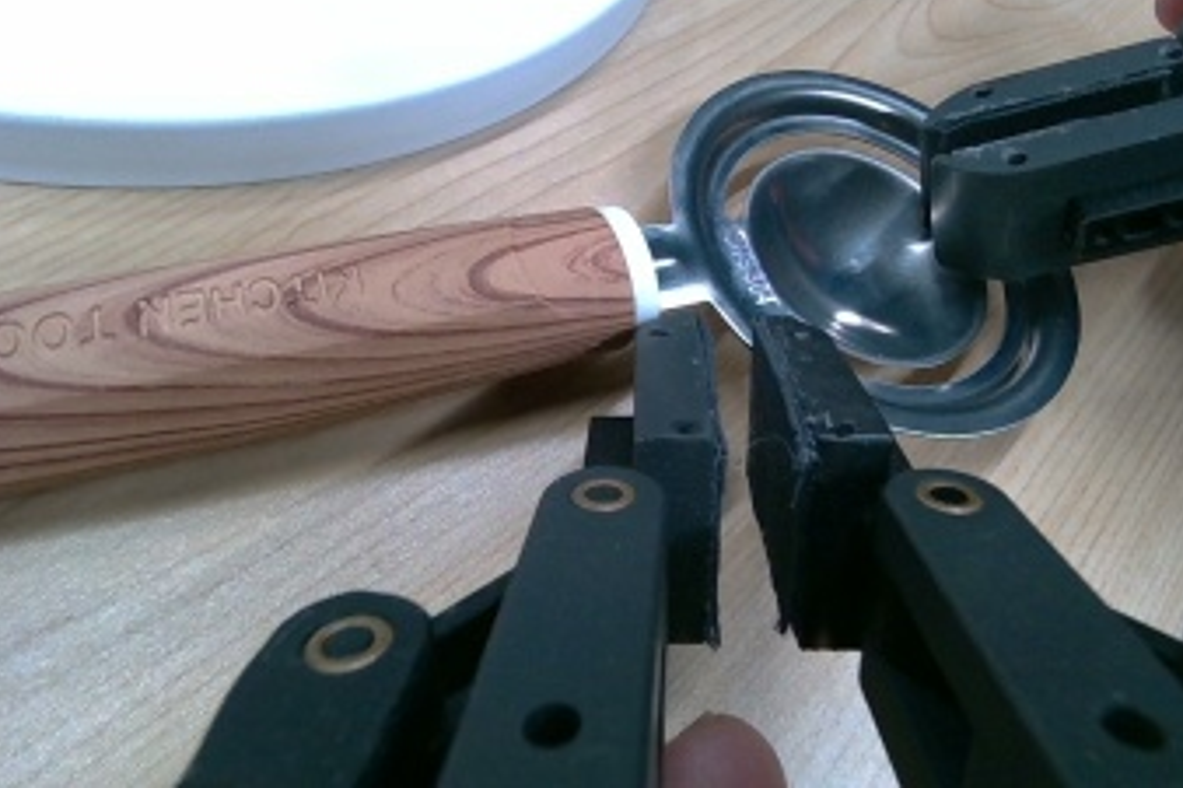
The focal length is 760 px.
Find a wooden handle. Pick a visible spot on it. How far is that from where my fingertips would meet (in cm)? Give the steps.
Where the fingertips would meet: pixel (715, 418), depth ≈ 11.4 cm
Wooden handle: pixel (260, 323), depth ≈ 8.3 cm
Forward = object depth − fingertip depth = 8.3 − 11.4 = -3.1 cm
Right of the fingertips ≈ -5.2 cm
Down from the fingertips ≈ -1.2 cm
Straight-line distance = √(forward² + right² + down²) = √((-3.1)² + (-5.2)² + (-1.2)²) = 6.2 cm
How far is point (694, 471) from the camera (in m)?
0.066
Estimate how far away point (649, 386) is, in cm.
7.5
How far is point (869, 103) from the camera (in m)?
0.137
